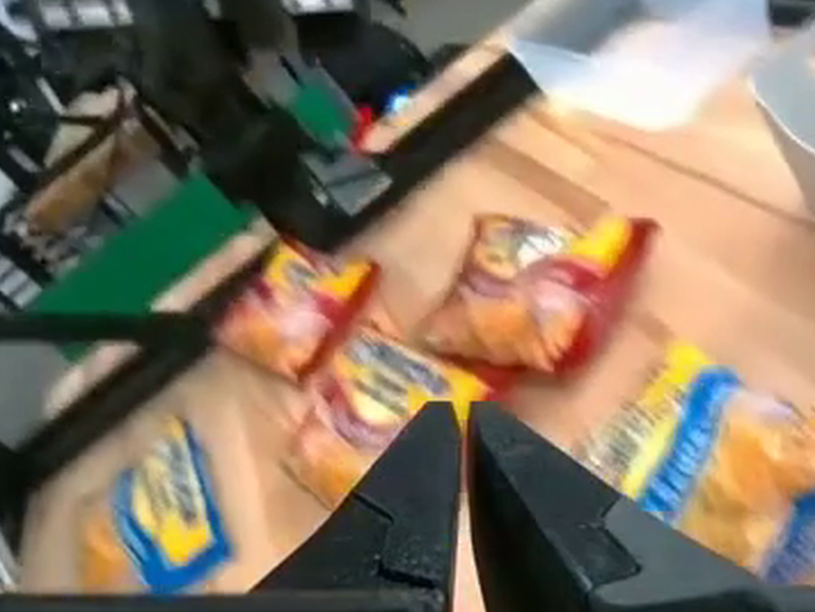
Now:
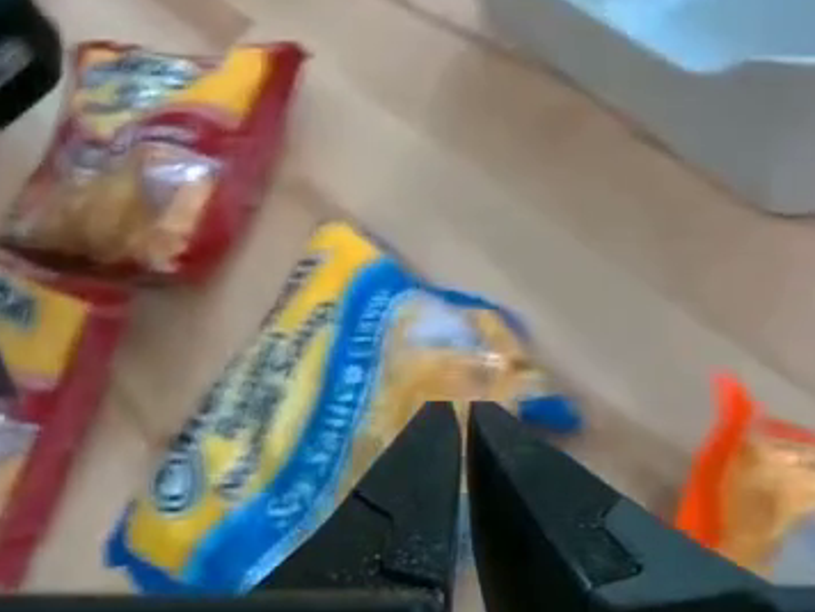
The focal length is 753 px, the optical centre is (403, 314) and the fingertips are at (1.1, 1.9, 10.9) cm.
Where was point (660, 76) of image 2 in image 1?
out of view
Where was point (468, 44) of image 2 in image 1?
[791, 224]
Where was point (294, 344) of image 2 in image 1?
[651, 415]
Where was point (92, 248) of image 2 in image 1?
[490, 352]
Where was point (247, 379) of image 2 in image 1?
[613, 437]
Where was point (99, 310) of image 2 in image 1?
[495, 393]
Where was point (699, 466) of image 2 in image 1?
out of view
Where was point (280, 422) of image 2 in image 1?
[638, 468]
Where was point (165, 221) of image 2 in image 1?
[547, 335]
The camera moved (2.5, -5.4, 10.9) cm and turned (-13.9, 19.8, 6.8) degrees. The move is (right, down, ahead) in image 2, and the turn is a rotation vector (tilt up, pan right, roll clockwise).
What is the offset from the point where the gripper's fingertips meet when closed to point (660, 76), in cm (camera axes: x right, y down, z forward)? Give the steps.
Same point in image 1: out of view, so can't triangulate
Estimated depth: about 22.2 cm
Right of the camera = (x - centre x) * depth / focal length = (660 - 403) * 22.2 / 753 = 7.6 cm
Down from the camera = (y - centre y) * depth / focal length = (76 - 314) * 22.2 / 753 = -7.0 cm
Offset = (right, down, depth) - fingertips = (7.6, -7.0, 22.2) - (1.1, 1.9, 10.9) = (6.5, -8.9, 11.3) cm
Would the fingertips close on that exact spot? no
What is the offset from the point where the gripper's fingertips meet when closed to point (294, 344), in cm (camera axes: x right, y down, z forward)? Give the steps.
Same point in image 1: (651, 415)
Lens distortion: small
Corrected for the turn = (651, 415) rotated by (13.9, -19.8, -6.8) degrees = (381, 216)
Disparity in y = 216 - 344 = -128 px
Pixels from centre = 216 - 314 = -98 px
Depth = (focal length * move down - pixels from centre * move ahead) / disparity = (753 * (-5.4) - (-98) * 10.9) / (-128) = (-4066.2 - (-1068.2)) / (-128) = -2998 / (-128) = 23.4 cm
Right of the camera = (x - centre x) * depth / focal length = (294 - 403) * 23.4 / 753 = -3.4 cm
Down from the camera = (y - centre y) * depth / focal length = (344 - 314) * 23.4 / 753 = 0.9 cm
Offset = (right, down, depth) - fingertips = (-3.4, 0.9, 23.4) - (1.1, 1.9, 10.9) = (-4.5, -1.0, 12.5) cm
Would the fingertips close on that exact spot? no
